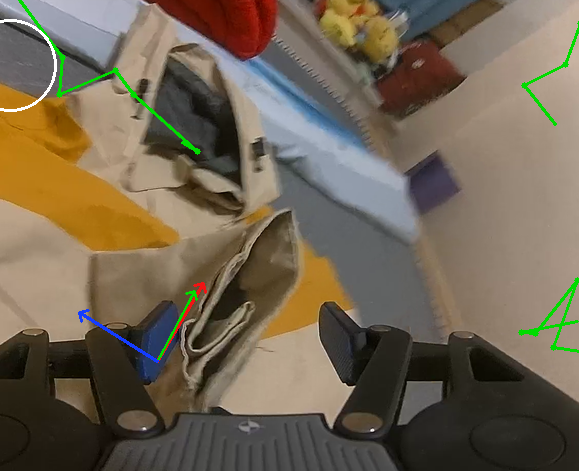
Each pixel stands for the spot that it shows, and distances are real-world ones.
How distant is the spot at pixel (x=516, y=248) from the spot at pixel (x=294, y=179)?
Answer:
approximately 114.6 centimetres
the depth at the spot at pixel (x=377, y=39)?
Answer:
approximately 135.6 centimetres
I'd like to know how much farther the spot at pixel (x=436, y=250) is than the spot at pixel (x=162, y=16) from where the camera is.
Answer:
approximately 120.3 centimetres
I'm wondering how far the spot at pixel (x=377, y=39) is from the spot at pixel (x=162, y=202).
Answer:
approximately 131.6 centimetres
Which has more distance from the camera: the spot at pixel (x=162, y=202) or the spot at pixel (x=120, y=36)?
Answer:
the spot at pixel (x=120, y=36)
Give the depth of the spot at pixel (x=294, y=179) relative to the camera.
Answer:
approximately 72.5 centimetres
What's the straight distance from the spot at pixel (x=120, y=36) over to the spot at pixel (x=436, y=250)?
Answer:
approximately 149.4 centimetres
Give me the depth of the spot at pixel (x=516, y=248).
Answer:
approximately 137.8 centimetres
